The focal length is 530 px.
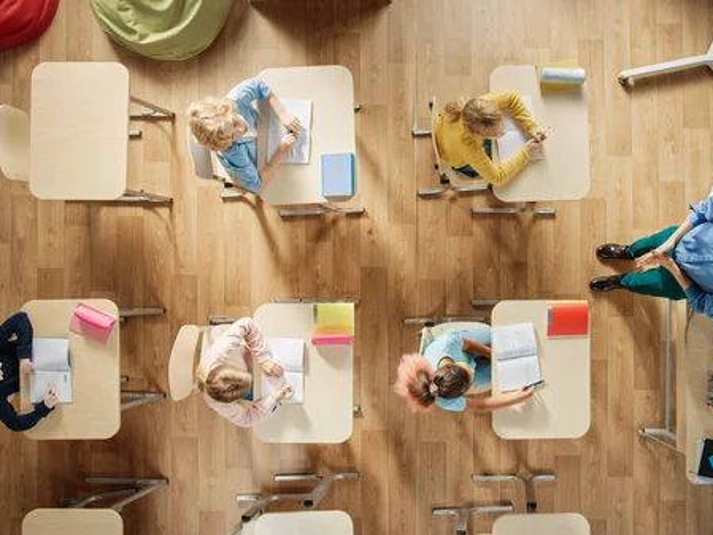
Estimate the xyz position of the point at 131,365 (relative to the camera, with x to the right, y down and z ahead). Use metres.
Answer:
(-1.37, 0.60, 3.35)

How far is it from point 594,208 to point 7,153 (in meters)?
3.20

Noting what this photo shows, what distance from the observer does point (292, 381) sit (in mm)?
2585

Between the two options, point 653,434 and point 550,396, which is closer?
point 550,396

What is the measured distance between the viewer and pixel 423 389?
84.4 inches

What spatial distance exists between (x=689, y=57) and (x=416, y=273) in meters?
2.11

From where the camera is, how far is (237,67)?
331cm

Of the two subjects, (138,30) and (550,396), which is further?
(138,30)

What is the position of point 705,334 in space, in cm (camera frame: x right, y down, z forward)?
(169, 32, 242)

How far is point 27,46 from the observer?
11.3ft

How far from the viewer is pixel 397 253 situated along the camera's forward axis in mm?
3205

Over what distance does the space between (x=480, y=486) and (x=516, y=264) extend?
1359mm

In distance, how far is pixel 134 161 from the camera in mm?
3391

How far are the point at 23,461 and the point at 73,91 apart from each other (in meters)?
2.24

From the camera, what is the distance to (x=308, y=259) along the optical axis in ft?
10.7

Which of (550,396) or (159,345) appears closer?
(550,396)

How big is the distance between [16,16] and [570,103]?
3.20 meters

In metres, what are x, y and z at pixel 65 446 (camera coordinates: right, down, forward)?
(-1.76, 1.10, 3.38)

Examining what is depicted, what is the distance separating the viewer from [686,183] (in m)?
3.06

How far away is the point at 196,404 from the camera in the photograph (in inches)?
130

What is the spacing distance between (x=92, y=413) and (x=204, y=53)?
2163mm
